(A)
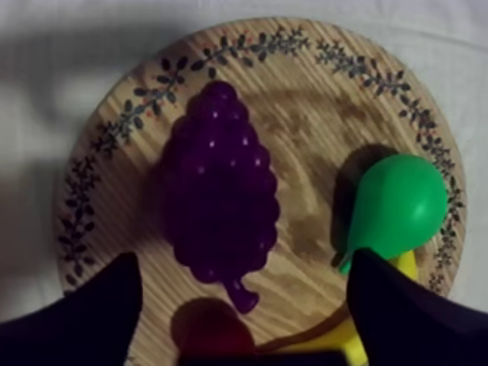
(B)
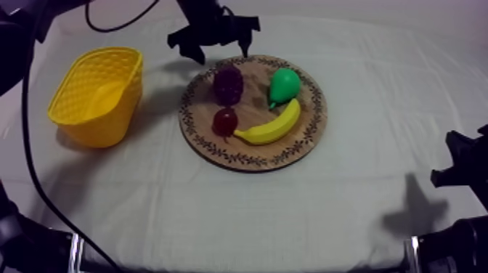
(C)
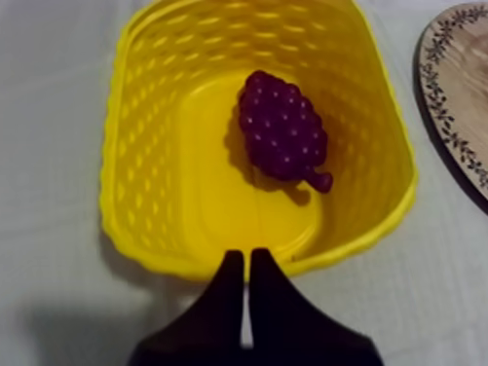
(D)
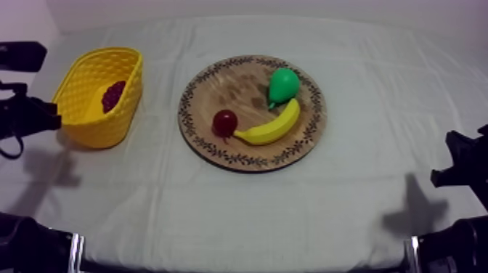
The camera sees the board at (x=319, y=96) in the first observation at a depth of 0.257 m.
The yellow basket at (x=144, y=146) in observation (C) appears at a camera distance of 0.294 m.
